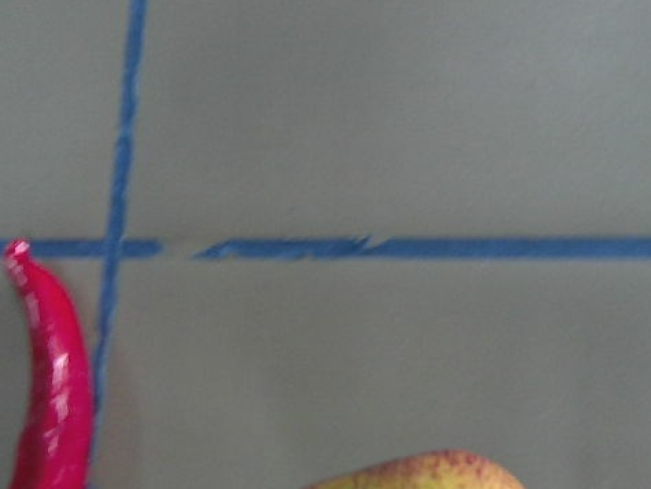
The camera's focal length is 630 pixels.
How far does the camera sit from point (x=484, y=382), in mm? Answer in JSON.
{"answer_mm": 282}
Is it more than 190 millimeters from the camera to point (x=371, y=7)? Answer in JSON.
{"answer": true}
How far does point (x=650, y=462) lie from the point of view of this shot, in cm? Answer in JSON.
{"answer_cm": 26.2}
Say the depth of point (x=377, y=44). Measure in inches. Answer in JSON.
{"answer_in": 12.8}
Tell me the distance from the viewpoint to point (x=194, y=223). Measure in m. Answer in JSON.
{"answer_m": 0.326}
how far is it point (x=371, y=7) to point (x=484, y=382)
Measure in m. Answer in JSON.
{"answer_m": 0.196}
